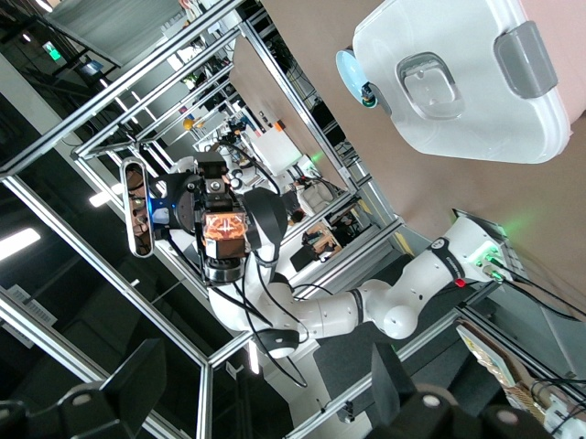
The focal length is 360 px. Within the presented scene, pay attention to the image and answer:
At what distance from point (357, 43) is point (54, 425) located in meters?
0.599

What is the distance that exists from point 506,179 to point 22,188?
1.576 metres

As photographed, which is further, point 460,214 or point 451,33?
point 460,214

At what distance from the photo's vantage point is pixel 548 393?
139.5 centimetres

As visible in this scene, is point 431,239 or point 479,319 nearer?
point 431,239

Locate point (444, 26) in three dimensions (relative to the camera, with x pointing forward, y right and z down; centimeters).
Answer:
(37.1, 15.8, -20.6)

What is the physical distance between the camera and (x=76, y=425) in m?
0.095

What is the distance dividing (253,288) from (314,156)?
2.050 m

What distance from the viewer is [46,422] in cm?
10.2

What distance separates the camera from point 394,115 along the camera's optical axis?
617mm

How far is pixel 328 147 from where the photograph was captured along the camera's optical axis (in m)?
2.341

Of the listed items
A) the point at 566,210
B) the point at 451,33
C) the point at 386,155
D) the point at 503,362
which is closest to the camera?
the point at 451,33

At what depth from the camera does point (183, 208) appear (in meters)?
0.481

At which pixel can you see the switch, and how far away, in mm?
(226, 233), 405 mm

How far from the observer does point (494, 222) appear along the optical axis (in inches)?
35.46

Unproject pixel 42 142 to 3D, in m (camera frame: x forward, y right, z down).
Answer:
(1.300, -0.936, -0.292)

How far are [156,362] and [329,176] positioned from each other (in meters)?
2.664

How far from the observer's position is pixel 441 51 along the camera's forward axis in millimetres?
403
